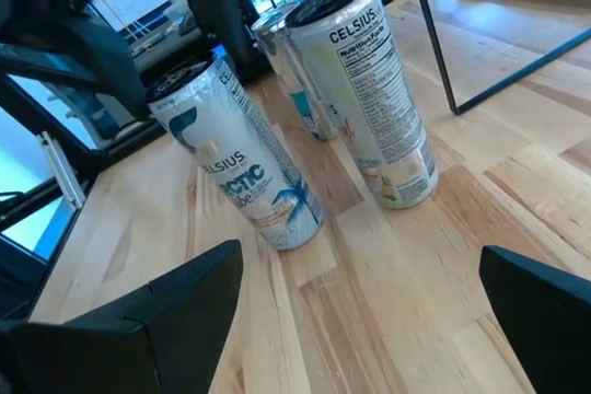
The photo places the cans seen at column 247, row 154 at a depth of 0.242 metres.
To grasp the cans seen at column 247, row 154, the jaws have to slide left.
